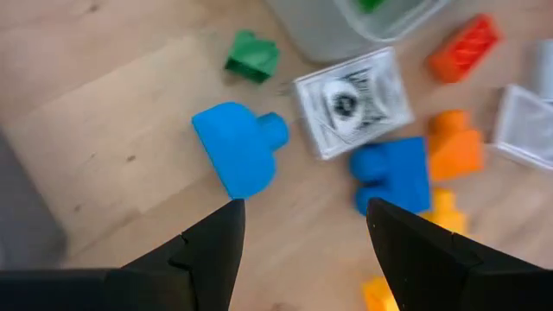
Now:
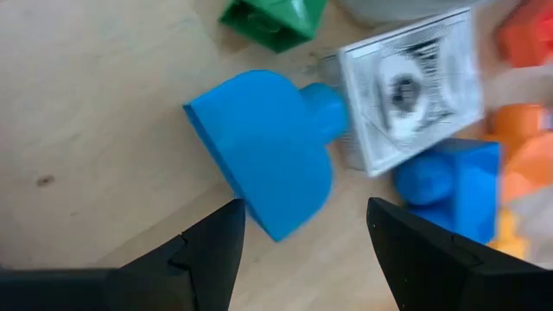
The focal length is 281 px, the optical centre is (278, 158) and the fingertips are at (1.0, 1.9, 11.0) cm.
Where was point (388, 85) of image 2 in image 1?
[331, 100]
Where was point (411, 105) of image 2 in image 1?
[350, 112]
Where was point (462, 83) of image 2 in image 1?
[391, 96]
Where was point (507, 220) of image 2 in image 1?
[444, 197]
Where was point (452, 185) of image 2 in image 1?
[387, 167]
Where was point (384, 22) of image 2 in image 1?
[329, 61]
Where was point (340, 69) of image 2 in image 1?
[297, 92]
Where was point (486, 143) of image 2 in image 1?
[412, 137]
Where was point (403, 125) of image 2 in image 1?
[346, 125]
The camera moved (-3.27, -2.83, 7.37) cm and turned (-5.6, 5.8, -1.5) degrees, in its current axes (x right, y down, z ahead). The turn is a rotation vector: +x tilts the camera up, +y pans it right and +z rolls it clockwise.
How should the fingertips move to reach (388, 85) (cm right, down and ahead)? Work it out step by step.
In image 1: (331, 100)
Lens distortion: small
Without the rotation = (331, 100) rotated by (5.6, -5.8, 1.5) degrees = (305, 73)
Shift in x = 305 − 388 = -83 px
Pixels from centre = 305 − 278 = 27 px
Depth = (focal length × move right − pixels from centre × move ahead) / shift = (281 × (-3.27) − 27 × 7.37) / (-83) = (-918.87 − 198.99) / (-83) = -1117.86 / (-83) = 13.5 cm
Right of the camera = (x − centre x) × depth / focal length = (388 − 278) × 13.5 / 281 = 5.3 cm
Down from the camera = (y − centre y) × depth / focal length = (85 − 158) × 13.5 / 281 = -3.5 cm
Offset = (right, down, depth) − fingertips = (5.3, -3.5, 13.5) − (1.0, 1.9, 11.0) = (4.3, -5.4, 2.5) cm
Is that point where the fingertips would close? no
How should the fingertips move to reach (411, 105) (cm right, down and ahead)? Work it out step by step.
In image 1: (350, 112)
Lens distortion: small
Without the rotation = (350, 112) rotated by (5.6, -5.8, 1.5) degrees = (323, 86)
Shift in x = 323 − 411 = -88 px
Pixels from centre = 323 − 278 = 45 px
Depth = (focal length × move right − pixels from centre × move ahead) / shift = (281 × (-3.27) − 45 × 7.37) / (-88) = (-918.87 − 331.65) / (-88) = -1250.52 / (-88) = 14.2 cm
Right of the camera = (x − centre x) × depth / focal length = (411 − 278) × 14.2 / 281 = 6.7 cm
Down from the camera = (y − centre y) × depth / focal length = (105 − 158) × 14.2 / 281 = -2.7 cm
Offset = (right, down, depth) − fingertips = (6.7, -2.7, 14.2) − (1.0, 1.9, 11.0) = (5.7, -4.6, 3.2) cm
Is that point where the fingertips would close? no
